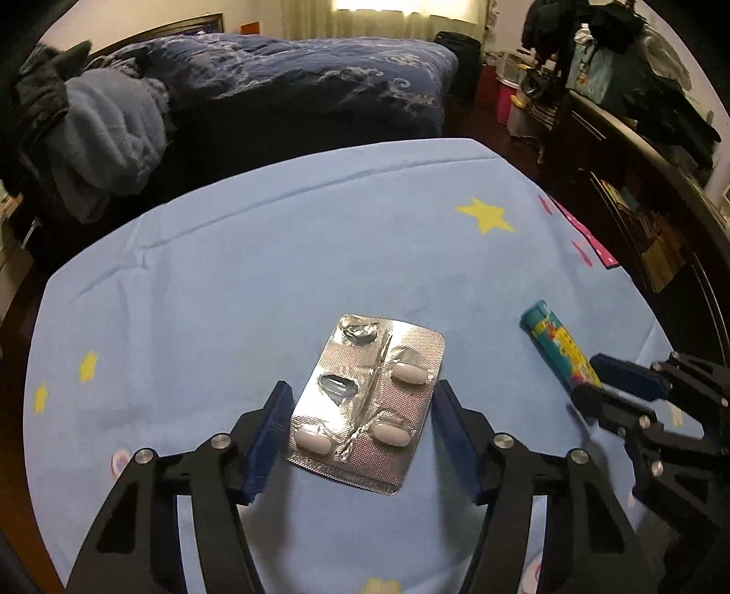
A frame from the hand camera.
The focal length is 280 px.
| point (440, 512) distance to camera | 9.6 cm |
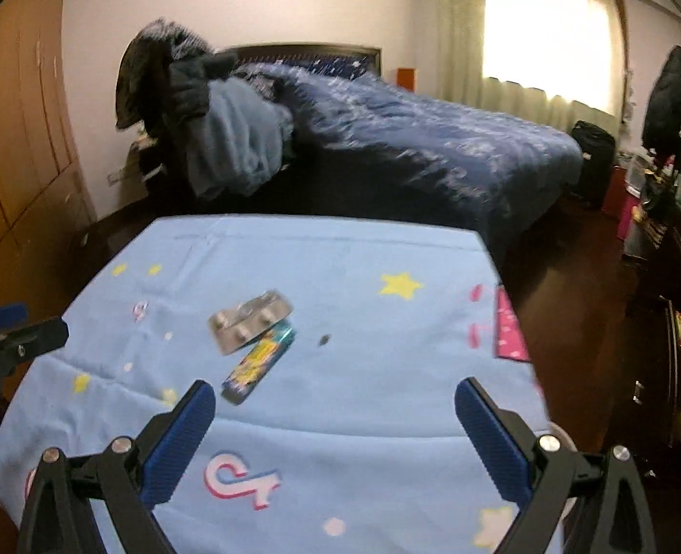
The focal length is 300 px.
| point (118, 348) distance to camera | 24.5 cm |
